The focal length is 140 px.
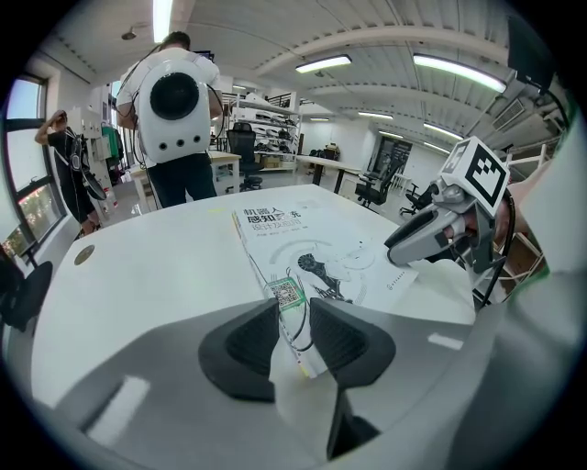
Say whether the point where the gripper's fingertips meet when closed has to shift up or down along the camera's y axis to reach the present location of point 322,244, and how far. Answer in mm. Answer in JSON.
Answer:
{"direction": "up", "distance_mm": 33}

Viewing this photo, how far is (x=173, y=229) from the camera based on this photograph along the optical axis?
19.7cm

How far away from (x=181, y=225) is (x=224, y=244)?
0.106 metres

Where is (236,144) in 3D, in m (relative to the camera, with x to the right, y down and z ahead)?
(-0.912, -1.471, 2.001)

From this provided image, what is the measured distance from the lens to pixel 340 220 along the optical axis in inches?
11.79

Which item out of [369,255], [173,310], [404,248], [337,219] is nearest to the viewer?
[173,310]

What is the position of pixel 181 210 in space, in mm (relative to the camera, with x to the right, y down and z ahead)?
(-237, -46, 251)

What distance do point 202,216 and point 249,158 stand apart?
2451 millimetres

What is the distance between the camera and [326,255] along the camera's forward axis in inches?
7.88

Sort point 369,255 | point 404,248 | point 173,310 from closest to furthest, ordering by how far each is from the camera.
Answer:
point 173,310
point 404,248
point 369,255

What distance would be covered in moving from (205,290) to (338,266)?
0.554 ft

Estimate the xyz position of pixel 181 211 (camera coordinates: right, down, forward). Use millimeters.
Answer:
(-234, -44, 248)

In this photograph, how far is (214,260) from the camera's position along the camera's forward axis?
0.165 meters

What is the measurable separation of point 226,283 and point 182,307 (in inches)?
2.07

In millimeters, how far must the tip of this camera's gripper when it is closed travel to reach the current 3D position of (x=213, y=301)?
90

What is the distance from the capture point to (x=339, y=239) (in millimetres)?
240

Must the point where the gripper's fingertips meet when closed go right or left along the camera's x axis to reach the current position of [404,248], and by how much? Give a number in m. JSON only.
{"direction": "right", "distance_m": 0.130}

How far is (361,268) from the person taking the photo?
0.183m

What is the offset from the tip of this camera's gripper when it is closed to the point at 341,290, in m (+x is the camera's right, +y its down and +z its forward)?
(0.053, 0.017, 0.042)

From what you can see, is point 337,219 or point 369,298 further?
point 337,219

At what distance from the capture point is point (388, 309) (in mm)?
138

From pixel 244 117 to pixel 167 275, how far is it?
404.7 centimetres

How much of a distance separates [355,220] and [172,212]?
414mm

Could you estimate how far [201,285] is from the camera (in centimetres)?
13.1

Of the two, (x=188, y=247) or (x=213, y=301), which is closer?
(x=213, y=301)

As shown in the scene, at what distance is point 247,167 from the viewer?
2140mm

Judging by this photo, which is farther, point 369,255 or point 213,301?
point 369,255
